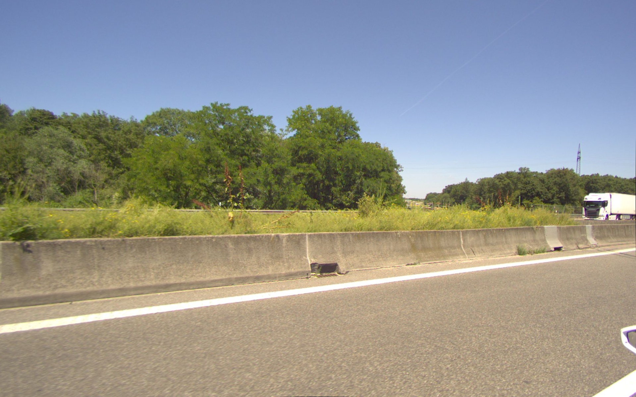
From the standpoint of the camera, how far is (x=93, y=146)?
4586 centimetres

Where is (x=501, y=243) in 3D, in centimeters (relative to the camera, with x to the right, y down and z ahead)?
(588, 134, 1062)

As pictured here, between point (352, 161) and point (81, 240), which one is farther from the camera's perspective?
point (352, 161)

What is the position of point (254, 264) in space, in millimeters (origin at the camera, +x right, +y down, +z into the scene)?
(-1314, 1221, 6512)

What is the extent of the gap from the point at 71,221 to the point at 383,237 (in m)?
6.40

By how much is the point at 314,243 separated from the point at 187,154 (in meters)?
25.2

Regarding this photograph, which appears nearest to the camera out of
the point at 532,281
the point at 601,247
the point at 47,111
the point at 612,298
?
the point at 612,298

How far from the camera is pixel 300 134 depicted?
38.8 m

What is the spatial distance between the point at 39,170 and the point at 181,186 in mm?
18782

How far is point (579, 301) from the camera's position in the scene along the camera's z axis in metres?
5.35

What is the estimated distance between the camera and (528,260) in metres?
9.55

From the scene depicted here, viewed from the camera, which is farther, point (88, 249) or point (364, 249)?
point (364, 249)

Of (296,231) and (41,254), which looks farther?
(296,231)

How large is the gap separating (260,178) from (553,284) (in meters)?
28.6

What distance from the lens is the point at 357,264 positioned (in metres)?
7.60

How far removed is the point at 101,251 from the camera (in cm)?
527

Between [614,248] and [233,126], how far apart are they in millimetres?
28790

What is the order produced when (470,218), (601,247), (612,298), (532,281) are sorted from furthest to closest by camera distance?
(601,247) → (470,218) → (532,281) → (612,298)

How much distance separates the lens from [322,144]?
41.4 metres

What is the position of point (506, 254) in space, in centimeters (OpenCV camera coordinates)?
(596, 167, 1045)

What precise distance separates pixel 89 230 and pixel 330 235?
4.57 metres

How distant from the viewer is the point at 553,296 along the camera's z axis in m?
5.71

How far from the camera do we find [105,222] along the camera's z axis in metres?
5.49
